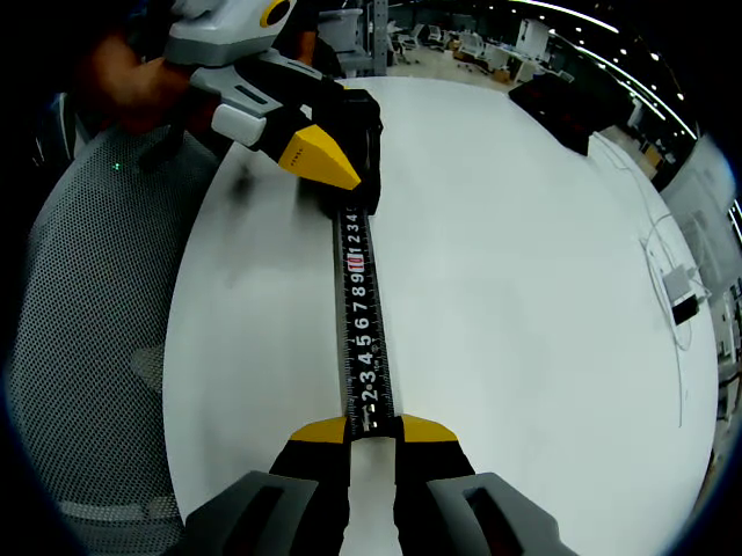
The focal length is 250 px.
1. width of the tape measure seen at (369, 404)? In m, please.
0.022
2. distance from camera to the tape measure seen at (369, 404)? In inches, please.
4.3
